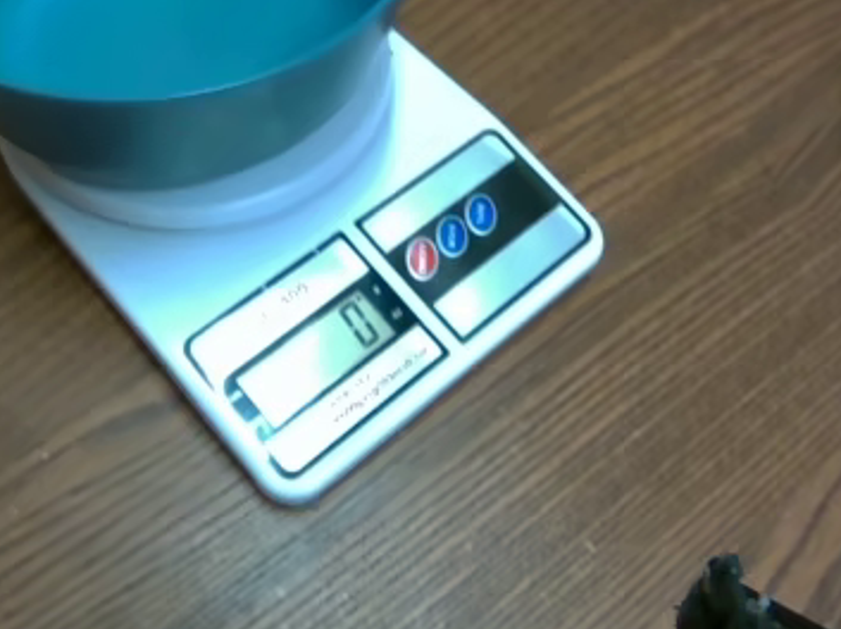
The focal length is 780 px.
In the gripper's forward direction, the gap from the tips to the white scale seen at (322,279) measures seventeen centimetres.
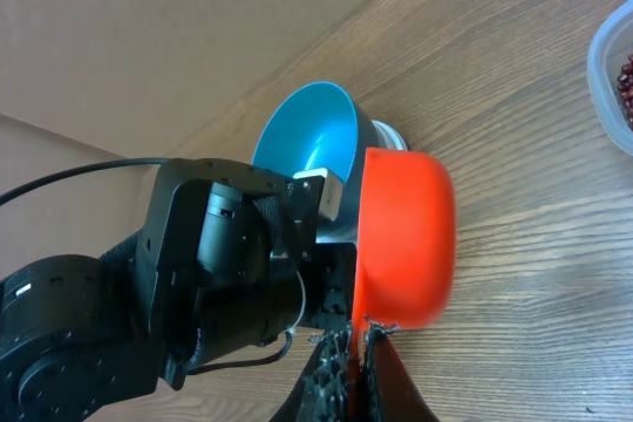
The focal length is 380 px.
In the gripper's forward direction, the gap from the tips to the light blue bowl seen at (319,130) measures thirty-eight centimetres.
